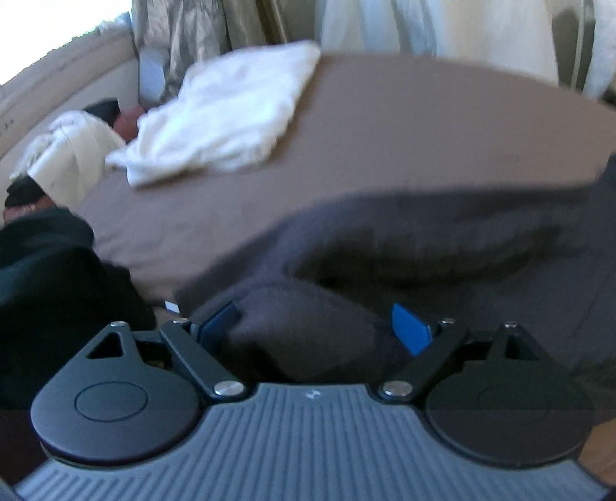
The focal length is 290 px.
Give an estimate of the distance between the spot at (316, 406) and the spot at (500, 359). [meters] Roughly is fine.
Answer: 0.05 meters
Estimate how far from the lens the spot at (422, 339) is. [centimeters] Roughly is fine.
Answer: 10 centimeters
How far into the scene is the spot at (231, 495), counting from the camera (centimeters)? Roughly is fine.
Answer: 4 centimeters
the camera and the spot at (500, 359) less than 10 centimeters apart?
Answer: yes
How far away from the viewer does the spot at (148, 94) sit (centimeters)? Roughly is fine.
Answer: 72 centimeters
